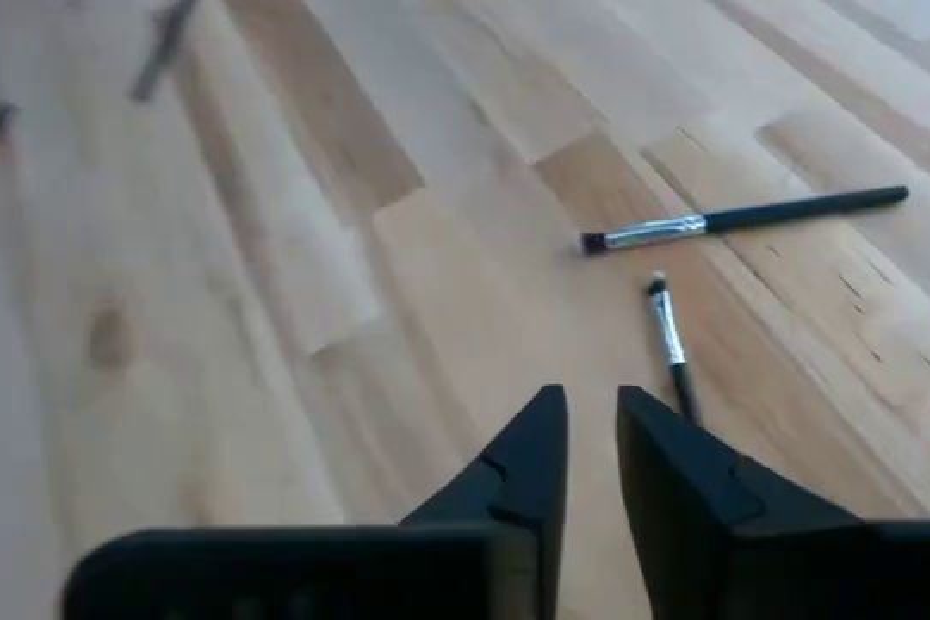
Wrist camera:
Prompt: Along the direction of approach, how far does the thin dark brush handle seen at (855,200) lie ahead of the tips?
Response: ~130 millimetres.

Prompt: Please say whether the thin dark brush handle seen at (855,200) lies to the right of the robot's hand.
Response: Yes.

